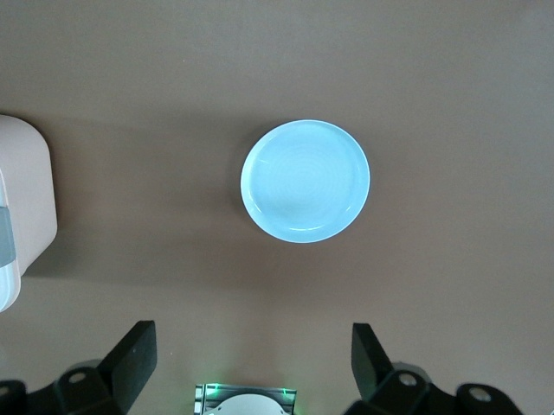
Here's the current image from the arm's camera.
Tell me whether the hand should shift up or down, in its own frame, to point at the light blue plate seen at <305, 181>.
Move up.
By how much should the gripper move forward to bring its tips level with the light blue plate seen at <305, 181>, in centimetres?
Roughly 33.6 centimetres.
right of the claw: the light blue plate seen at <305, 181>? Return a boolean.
True
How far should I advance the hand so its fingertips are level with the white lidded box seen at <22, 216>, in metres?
Approx. 0.231 metres.
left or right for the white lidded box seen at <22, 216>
Should be left.
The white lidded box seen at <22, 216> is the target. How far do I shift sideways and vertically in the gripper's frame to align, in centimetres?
Move 28.7 centimetres to the left and 2.5 centimetres up.
